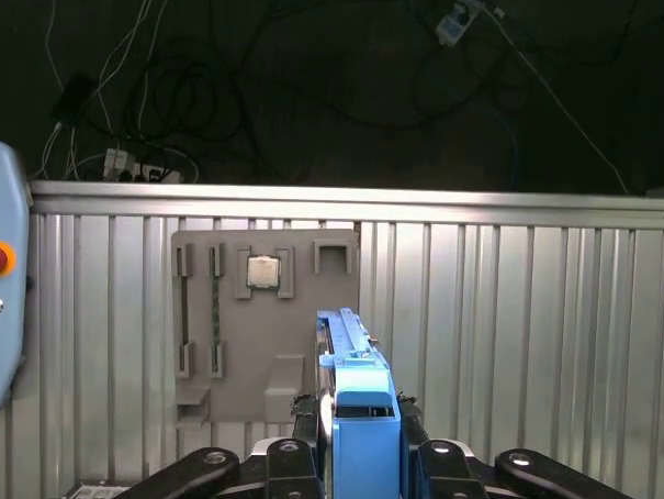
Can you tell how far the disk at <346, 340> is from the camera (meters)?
0.189 m

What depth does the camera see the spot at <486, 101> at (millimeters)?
1321 mm

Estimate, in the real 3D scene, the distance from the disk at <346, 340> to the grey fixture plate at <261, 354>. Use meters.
0.321 m

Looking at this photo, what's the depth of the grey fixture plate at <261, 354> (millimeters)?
488 mm

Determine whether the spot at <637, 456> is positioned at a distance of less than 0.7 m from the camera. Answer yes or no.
yes

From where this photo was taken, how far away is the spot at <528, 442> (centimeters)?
50.3 cm

